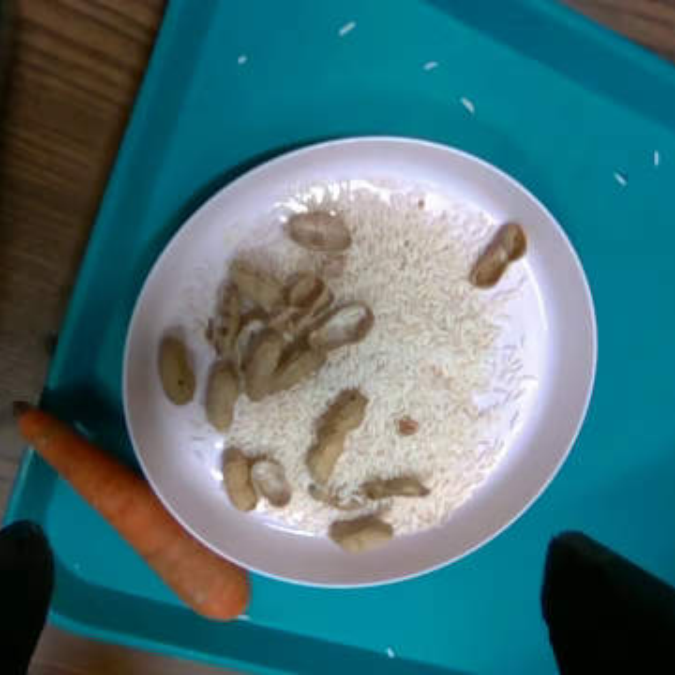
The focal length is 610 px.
Is it a move to the right to line the TCP up with the carrot at (x=209, y=582)?
No.
Give the straight-line distance between the white bowl at (x=295, y=559) and the tool tip.
17.8 cm.
If the hand keeps moving straight where it points, how far until the fingertips are level with the carrot at (x=209, y=582)?
10.7 cm.
